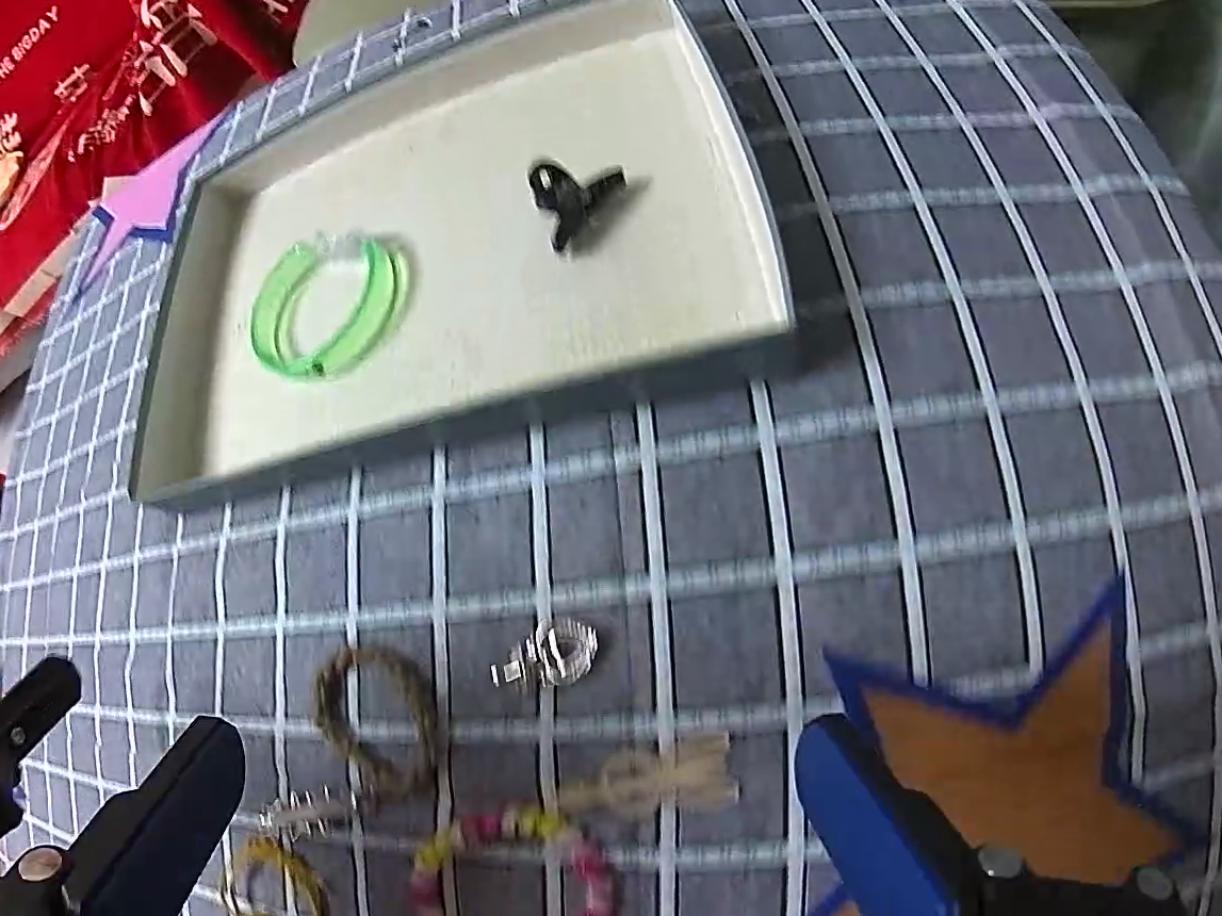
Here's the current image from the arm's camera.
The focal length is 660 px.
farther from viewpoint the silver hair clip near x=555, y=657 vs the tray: The tray
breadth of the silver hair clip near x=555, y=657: 2.1 cm
